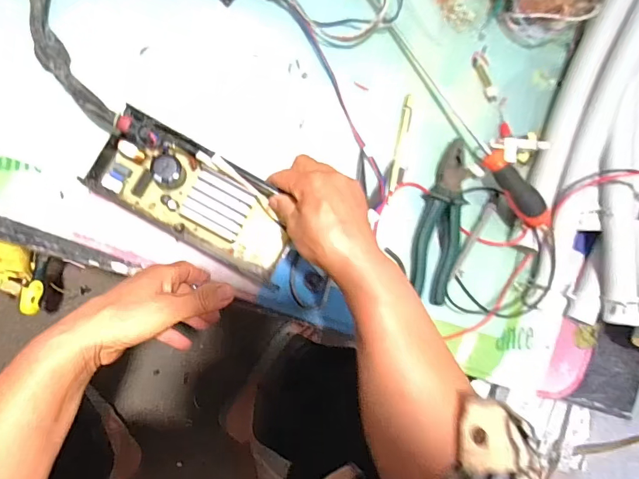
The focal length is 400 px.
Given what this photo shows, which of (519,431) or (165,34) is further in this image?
(165,34)

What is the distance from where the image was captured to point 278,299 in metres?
0.45

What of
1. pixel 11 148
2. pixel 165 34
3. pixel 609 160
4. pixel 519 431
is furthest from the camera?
pixel 609 160

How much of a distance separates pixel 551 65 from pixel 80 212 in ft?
1.98

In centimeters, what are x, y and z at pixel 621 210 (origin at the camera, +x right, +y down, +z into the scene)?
(36.4, -3.5, 51.8)

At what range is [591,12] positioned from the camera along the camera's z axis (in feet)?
1.71

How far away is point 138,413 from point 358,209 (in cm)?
57.5

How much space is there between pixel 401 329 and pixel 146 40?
392mm

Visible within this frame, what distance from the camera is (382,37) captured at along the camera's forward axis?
0.48 m

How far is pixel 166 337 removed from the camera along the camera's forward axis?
1.242 feet

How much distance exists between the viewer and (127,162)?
0.39 m

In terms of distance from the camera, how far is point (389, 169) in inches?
19.06

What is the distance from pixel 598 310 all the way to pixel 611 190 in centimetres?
15.2

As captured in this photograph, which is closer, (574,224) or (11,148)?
(11,148)

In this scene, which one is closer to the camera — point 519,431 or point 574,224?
point 519,431

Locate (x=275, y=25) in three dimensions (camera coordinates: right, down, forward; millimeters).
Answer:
(-52, -243, 450)

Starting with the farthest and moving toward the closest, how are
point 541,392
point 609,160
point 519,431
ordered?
point 541,392
point 609,160
point 519,431

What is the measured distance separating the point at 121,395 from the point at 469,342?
566mm

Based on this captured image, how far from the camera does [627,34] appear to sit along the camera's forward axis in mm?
492

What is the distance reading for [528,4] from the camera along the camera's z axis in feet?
1.71

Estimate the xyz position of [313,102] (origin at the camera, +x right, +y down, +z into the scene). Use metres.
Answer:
(-0.008, -0.158, 0.458)

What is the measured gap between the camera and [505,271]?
0.53 metres

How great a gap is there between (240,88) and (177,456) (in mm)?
619
